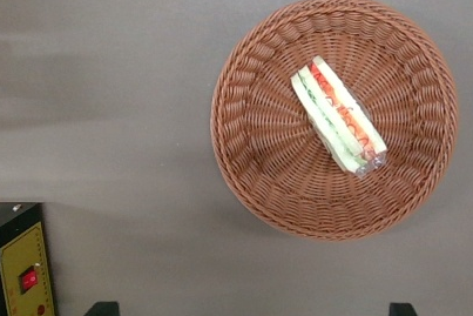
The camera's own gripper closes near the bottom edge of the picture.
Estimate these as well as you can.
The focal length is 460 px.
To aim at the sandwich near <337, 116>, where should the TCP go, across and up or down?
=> right 6.4 cm and up 4.7 cm
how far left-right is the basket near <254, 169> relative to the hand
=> left 3.4 cm
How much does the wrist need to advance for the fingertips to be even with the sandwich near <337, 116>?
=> 34.7 cm
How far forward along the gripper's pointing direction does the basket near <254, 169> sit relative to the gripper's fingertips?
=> 42.7 cm
